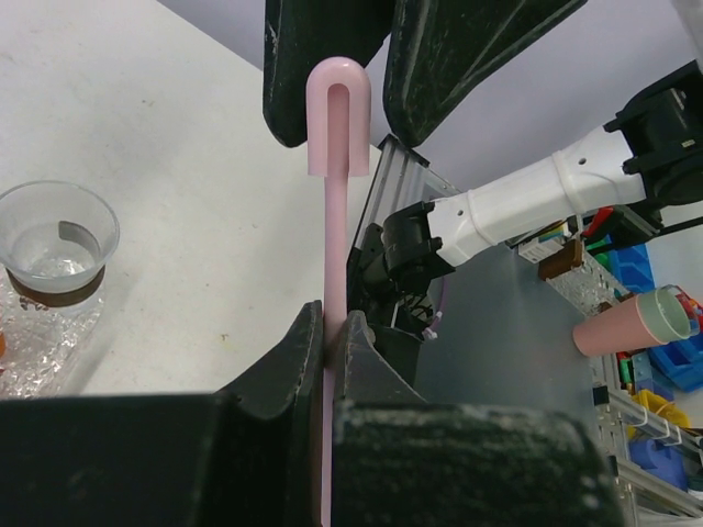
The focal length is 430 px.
Is the spot at pixel (535, 251) nearer to the point the photo was taken from than the spot at pixel (84, 169)? Answer: No.
Depth estimate for the spot at pixel (489, 478), please. Use cm. Digits only. Answer: 3.0
Checking: how far is the spot at pixel (599, 176) from my camera right now, in cm? Digits only. Answer: 37.2
From this vantage point, how far off is the spot at pixel (378, 233), in cm? Digits only. Answer: 62.5
depth from camera for the spot at pixel (319, 182)
Use cm. Digits only. Answer: 62.3
Can you tell how far the spot at pixel (461, 292) is from the camera, in cm? Digits only. Answer: 68.4
